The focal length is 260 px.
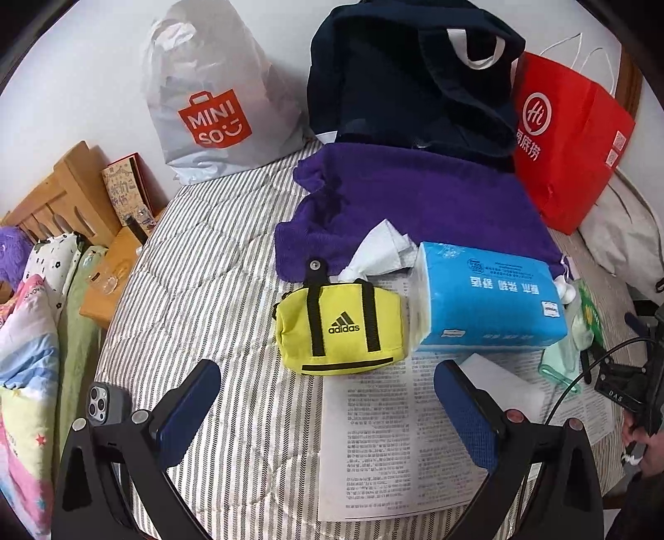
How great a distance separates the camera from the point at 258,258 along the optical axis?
283 mm

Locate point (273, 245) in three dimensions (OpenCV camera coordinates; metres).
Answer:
(-0.064, -0.051, 0.292)

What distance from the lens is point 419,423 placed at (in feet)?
0.594

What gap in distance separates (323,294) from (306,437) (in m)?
0.123

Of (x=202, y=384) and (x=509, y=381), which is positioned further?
(x=509, y=381)

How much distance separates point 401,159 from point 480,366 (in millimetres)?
314

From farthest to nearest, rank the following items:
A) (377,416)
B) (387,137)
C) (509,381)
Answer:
(387,137) → (377,416) → (509,381)

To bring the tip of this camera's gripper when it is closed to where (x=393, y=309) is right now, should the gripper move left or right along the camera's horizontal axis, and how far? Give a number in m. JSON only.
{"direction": "right", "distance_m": 0.055}

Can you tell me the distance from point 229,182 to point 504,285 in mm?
404

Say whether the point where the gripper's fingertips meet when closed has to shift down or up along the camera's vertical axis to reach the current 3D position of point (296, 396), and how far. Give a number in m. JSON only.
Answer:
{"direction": "down", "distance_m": 0.057}

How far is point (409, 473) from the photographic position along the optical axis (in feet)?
0.516

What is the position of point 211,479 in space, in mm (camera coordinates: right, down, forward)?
(-102, 166, 159)

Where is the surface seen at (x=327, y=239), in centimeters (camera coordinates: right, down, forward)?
(-0.1, -4.7, 24.2)

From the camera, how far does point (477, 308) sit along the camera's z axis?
0.571ft

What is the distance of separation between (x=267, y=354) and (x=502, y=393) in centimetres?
20.0

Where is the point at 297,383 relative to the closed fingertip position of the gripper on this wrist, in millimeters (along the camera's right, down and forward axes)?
(-26, 47, 77)

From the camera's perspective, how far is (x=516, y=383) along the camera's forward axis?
14.5cm

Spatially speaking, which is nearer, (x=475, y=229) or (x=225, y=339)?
(x=225, y=339)

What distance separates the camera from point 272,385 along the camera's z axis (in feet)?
0.679

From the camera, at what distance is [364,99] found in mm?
344

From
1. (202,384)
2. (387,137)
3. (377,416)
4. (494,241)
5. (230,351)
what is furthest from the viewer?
(387,137)

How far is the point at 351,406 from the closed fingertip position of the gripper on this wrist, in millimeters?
90

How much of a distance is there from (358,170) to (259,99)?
18.0cm

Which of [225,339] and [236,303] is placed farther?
[236,303]

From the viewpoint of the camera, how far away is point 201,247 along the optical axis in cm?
29.8

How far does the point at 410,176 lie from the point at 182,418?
1.288 feet

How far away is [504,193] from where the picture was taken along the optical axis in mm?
324
